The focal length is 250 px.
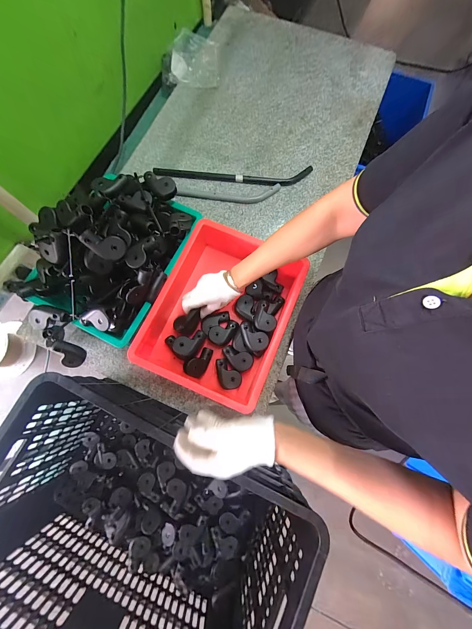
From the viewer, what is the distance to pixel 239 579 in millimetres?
566

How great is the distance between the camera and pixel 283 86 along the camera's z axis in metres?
0.731

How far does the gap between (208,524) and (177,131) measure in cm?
100.9

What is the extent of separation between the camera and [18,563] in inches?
17.66

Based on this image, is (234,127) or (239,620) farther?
(234,127)

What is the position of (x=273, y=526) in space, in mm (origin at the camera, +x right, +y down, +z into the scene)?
(82, 466, 542)

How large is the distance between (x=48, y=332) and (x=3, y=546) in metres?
0.410

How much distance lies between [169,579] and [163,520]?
137 millimetres

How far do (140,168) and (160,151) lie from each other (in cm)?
8.8

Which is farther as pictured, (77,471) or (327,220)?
(77,471)

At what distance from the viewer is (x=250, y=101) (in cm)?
71.2

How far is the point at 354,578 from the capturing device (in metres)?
1.119

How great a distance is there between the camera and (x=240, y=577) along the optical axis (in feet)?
1.870

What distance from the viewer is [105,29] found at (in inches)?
22.99

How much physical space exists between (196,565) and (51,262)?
70.1 centimetres

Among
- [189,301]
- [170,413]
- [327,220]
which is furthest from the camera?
[170,413]

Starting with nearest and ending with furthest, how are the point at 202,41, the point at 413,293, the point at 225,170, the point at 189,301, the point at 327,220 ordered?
the point at 413,293 → the point at 327,220 → the point at 189,301 → the point at 225,170 → the point at 202,41

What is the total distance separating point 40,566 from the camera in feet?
1.510

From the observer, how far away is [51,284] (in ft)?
1.620

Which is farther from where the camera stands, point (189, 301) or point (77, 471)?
point (77, 471)

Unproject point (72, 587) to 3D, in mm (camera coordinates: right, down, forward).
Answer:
(-300, 503, 454)

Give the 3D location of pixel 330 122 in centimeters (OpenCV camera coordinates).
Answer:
(26.7, -54.4, 69.8)

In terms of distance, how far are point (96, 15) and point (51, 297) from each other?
64.9cm
